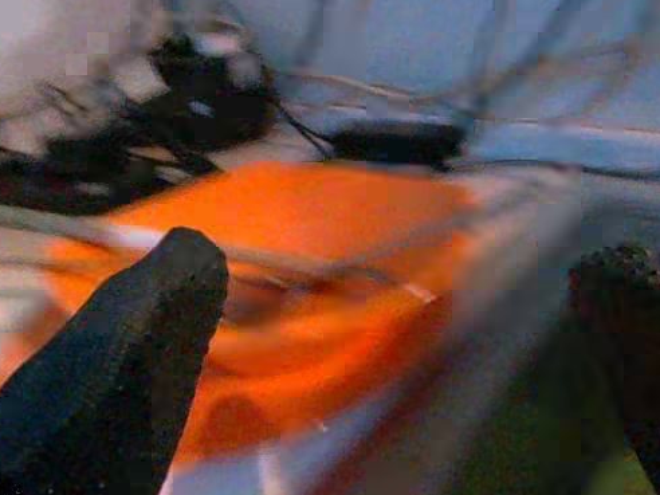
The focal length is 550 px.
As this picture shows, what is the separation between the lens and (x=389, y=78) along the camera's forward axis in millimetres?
543

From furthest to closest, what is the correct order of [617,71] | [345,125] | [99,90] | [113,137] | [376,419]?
[99,90] → [345,125] → [113,137] → [617,71] → [376,419]

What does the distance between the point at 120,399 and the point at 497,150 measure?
1.537ft

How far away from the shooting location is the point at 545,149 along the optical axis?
459 mm

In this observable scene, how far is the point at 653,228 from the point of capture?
34.7 centimetres

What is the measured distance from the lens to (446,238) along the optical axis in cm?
23.1

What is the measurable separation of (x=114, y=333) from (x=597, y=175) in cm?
44.8

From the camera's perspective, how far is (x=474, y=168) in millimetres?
481

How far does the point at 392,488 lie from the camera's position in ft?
0.625

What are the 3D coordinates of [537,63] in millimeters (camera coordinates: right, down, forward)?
(173, -154, 430)

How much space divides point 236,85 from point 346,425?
485 mm

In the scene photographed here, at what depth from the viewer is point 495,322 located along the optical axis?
273 millimetres

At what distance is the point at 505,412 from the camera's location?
0.235 meters

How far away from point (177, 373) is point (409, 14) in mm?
486

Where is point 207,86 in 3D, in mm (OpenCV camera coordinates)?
(-136, -180, 600)

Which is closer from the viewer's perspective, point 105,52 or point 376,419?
point 376,419

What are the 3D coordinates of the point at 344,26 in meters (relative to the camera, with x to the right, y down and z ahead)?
(0.015, -0.234, 0.556)

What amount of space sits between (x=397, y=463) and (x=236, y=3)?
0.626m

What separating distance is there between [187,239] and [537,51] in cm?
41.6

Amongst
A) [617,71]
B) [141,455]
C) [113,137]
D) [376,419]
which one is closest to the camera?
[141,455]

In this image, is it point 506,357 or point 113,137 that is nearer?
point 506,357

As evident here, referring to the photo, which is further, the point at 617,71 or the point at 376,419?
the point at 617,71

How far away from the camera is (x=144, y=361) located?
6.9cm
